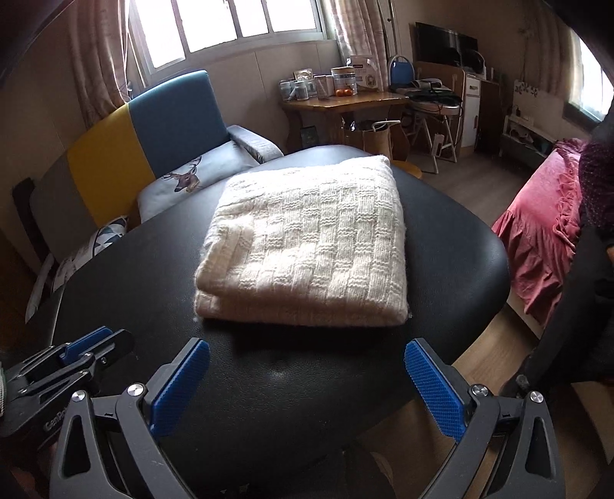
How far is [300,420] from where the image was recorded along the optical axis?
0.582 feet

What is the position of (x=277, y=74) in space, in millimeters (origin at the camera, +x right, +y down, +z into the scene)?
(-173, -1116, 1010)

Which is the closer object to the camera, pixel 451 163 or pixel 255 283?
pixel 255 283

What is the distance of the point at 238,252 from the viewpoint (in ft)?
0.777

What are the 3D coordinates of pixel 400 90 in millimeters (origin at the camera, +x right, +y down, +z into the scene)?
(584, -1116, 1083)

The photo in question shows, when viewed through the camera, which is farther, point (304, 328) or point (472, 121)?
point (472, 121)

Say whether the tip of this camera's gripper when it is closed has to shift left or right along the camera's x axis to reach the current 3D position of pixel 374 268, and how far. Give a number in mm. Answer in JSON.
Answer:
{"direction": "right", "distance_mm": 59}

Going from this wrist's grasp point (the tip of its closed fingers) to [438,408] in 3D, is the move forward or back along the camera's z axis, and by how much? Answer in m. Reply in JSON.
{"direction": "back", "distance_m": 0.059}

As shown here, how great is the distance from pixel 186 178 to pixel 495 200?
5.355 ft

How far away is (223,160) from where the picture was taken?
781mm

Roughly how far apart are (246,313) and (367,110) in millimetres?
1258

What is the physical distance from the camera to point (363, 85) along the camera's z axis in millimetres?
1002

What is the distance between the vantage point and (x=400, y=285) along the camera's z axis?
0.204 m

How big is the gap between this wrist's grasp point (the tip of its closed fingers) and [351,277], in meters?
0.089

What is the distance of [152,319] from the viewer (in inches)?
10.89

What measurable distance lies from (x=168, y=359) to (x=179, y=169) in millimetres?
826

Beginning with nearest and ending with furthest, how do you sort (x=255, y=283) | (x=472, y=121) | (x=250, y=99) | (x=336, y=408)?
(x=336, y=408), (x=255, y=283), (x=250, y=99), (x=472, y=121)

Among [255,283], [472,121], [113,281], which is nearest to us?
[255,283]

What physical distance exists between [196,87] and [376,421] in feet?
3.955

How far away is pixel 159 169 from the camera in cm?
81.5

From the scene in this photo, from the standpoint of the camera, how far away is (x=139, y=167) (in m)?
0.767

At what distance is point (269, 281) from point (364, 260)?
3.54 inches

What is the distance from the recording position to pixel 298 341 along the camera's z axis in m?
0.230

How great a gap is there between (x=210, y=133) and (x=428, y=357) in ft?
3.615

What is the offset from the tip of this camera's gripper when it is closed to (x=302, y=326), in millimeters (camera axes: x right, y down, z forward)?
(-6, 24, 111)

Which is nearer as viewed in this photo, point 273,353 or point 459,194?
point 273,353

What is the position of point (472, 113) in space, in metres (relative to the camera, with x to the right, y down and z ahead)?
(1.299, -1.215, 1.203)
